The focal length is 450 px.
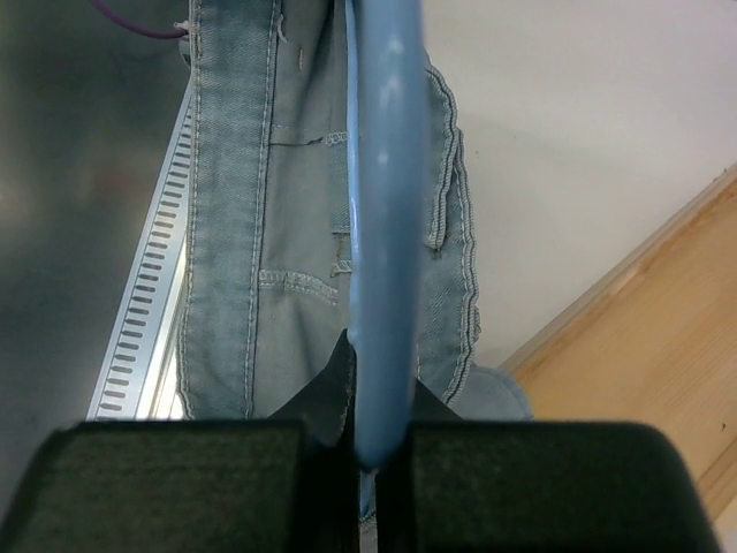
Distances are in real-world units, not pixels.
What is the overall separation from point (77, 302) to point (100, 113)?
0.20 meters

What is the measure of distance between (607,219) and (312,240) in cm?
40.9

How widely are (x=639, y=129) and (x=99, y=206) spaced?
24.59 inches

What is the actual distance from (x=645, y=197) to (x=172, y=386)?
0.56 metres

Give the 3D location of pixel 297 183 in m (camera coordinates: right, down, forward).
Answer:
(-0.043, -0.055, 0.256)

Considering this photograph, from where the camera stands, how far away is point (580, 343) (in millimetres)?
479

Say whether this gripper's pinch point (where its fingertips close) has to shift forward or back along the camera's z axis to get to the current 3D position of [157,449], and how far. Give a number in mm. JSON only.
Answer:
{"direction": "back", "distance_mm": 117}

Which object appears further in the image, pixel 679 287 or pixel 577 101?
pixel 577 101

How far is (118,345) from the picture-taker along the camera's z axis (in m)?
0.41

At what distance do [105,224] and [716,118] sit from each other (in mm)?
742

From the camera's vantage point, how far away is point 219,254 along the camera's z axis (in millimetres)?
254

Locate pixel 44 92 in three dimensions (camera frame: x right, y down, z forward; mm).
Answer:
(-333, -191, 452)

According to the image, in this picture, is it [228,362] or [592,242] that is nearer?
[228,362]

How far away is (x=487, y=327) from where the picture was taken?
0.47 m

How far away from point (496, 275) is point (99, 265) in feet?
1.30

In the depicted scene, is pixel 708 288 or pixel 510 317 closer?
pixel 510 317

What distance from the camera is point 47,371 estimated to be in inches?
15.62

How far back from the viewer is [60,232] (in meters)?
0.42

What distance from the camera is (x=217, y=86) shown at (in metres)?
0.24

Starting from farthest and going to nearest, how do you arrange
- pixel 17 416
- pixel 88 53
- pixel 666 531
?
pixel 88 53 > pixel 17 416 > pixel 666 531

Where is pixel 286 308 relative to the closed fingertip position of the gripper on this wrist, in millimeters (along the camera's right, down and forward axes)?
(-49, -4, 113)

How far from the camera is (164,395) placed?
407mm

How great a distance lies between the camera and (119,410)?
399 mm

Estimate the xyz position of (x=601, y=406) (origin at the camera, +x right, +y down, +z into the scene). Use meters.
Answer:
(0.238, 0.130, 0.466)

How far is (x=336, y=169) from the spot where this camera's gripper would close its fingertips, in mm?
126

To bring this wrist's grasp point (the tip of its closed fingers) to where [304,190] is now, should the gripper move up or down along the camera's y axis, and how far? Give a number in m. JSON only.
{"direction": "up", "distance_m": 0.071}

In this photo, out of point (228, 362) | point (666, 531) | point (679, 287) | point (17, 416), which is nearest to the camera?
point (666, 531)
